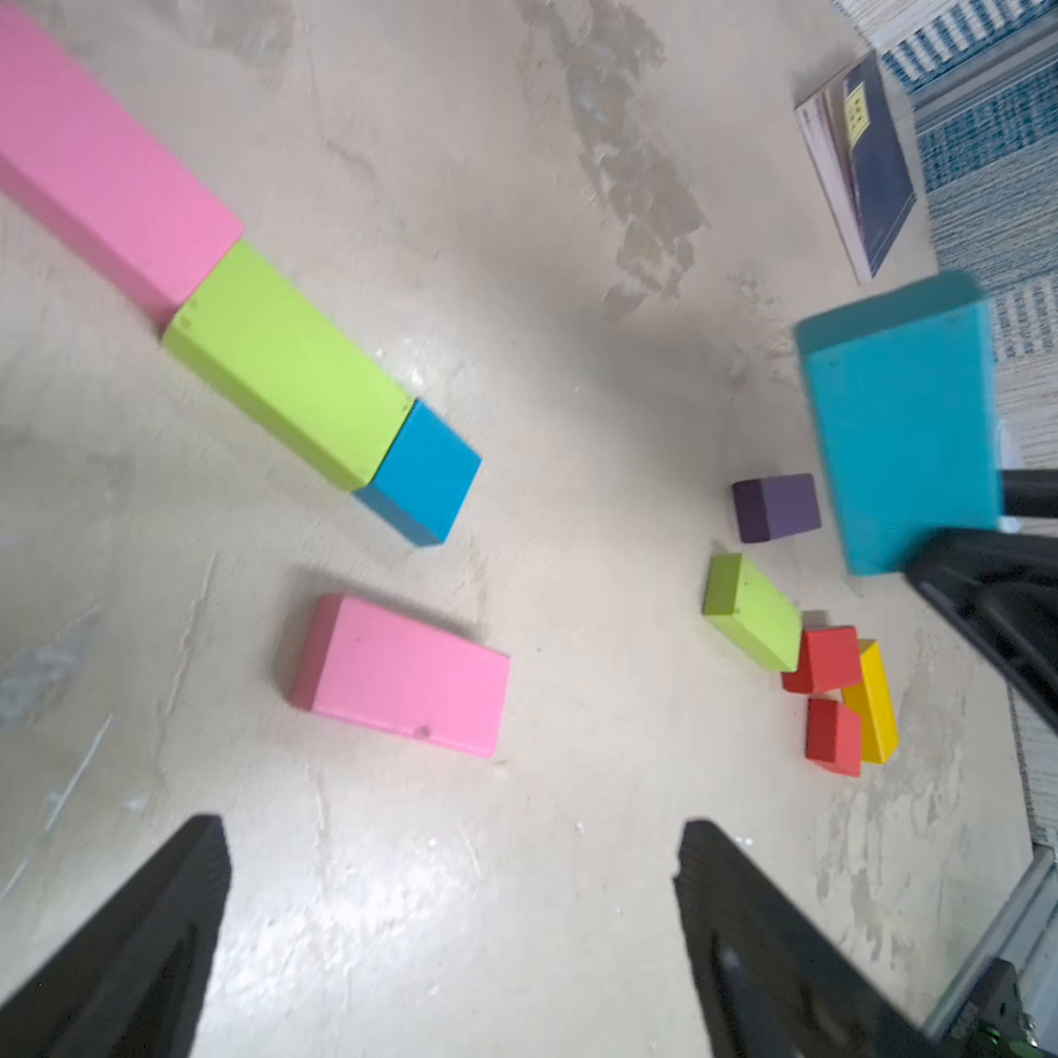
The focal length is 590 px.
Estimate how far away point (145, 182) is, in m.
0.131
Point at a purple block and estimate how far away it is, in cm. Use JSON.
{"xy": [778, 509], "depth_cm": 29.1}
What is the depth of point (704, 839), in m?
0.089
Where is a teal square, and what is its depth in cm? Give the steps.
Position in the image: (430, 465)
Edges: (394, 526), (455, 434)
Apparent size = √((455 − 394)² + (526 − 434)²) = 110 px
True size ≈ 3.1 cm
Depth = focal length × true size ÷ apparent size = 590 × 3.1 ÷ 110 = 16.6 cm
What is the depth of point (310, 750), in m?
0.150
